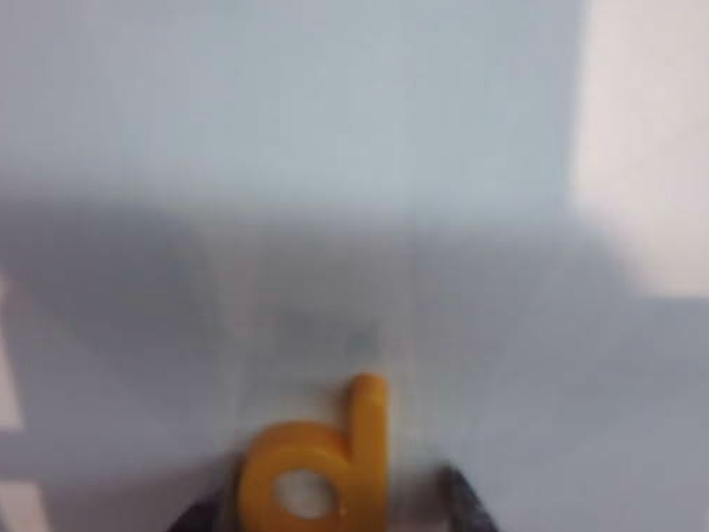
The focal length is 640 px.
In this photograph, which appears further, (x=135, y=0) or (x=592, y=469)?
(x=592, y=469)

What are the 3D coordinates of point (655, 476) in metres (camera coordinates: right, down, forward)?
(0.046, 0.032, 0.097)

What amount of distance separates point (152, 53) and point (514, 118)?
45 mm

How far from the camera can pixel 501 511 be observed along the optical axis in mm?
102

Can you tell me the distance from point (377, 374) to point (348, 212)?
0.025m

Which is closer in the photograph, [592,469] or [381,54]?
[381,54]

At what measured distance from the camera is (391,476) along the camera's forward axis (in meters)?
0.102

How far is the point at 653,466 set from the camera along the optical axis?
9.7cm

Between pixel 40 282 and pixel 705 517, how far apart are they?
10.5 cm

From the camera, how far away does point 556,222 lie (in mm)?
83

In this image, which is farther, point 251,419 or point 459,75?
point 251,419

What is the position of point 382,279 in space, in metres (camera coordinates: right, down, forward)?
(0.004, 0.002, 0.089)

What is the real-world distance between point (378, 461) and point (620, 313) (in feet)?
0.129

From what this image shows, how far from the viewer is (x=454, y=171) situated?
8.2 centimetres

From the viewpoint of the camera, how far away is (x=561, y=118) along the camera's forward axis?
0.078 meters

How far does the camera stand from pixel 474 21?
0.245 ft

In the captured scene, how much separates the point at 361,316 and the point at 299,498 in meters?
0.031

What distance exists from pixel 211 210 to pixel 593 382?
0.194ft

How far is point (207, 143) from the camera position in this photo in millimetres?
84

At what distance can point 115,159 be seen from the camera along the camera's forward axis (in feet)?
0.281

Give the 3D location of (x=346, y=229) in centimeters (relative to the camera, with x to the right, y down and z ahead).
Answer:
(-0.1, -0.5, 8.7)
